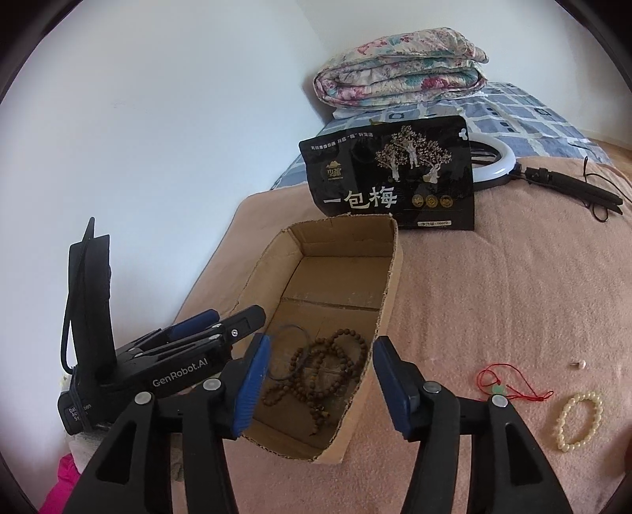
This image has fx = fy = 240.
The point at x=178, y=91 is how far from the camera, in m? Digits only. 0.385
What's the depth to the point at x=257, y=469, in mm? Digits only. 194
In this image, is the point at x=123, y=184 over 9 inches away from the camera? yes
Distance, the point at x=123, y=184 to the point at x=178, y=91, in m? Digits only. 0.272
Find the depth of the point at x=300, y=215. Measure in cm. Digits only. 46.9
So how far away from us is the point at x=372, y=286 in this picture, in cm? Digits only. 28.5
